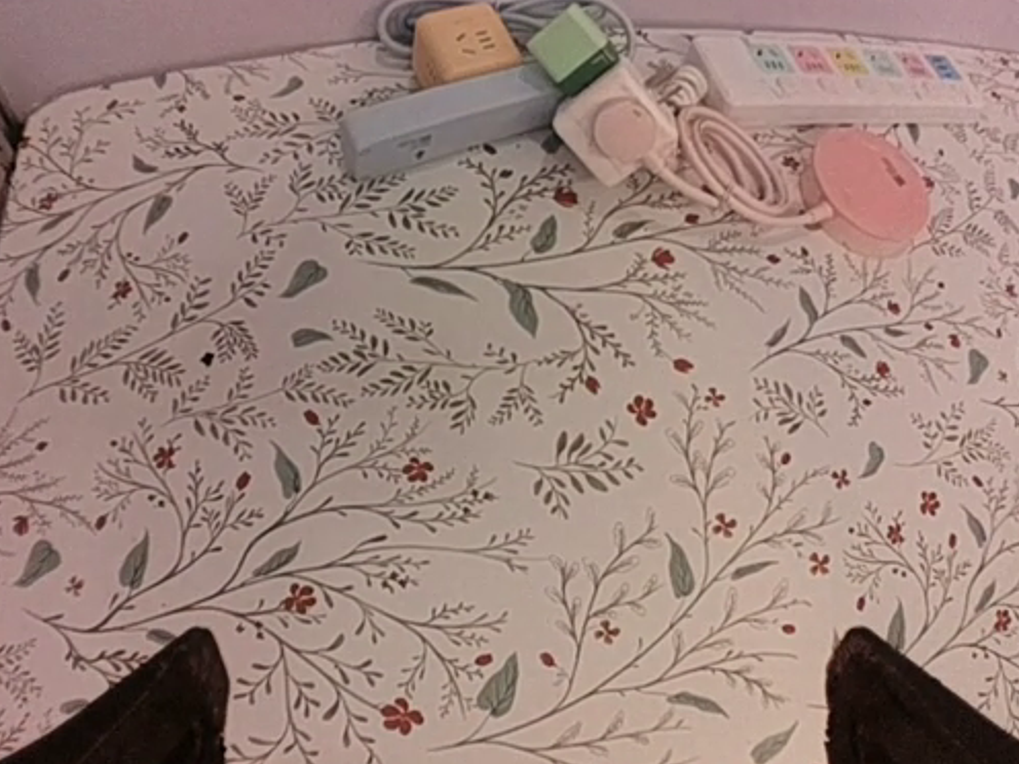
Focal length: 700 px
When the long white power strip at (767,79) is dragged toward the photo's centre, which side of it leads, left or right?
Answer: Left.
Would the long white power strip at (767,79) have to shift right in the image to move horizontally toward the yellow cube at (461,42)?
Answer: No.
